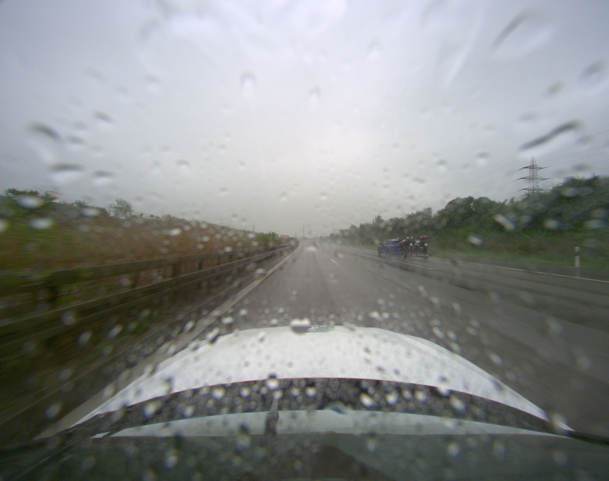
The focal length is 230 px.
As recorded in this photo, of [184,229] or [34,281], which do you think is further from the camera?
[184,229]

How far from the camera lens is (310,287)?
293 inches

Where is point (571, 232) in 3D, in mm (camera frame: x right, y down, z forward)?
(18689, -482, 16184)

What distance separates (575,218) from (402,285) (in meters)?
19.8

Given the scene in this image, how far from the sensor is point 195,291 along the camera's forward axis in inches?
220

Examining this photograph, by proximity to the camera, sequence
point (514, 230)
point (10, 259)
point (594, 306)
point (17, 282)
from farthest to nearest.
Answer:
point (514, 230)
point (594, 306)
point (10, 259)
point (17, 282)

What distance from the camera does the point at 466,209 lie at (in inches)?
1170

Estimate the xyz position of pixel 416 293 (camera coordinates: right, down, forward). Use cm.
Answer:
(301, 150, 637)

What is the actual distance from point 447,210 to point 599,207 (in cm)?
1464

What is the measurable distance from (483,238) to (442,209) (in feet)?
42.8

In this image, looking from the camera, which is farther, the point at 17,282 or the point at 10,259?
the point at 10,259

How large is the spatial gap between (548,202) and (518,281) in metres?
17.1

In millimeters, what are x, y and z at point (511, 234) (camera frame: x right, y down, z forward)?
(19115, -463, 21521)

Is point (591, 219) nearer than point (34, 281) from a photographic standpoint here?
No

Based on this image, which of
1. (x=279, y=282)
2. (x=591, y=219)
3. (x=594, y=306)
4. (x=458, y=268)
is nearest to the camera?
(x=594, y=306)

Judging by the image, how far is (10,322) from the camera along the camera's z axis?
2.42 m

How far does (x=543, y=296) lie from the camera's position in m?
5.88

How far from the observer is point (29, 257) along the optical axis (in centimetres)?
271

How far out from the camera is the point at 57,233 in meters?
2.83

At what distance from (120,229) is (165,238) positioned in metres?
1.36

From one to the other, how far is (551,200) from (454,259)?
12433 millimetres

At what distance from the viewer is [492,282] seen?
7.67 meters

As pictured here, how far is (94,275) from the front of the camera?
3.12 meters
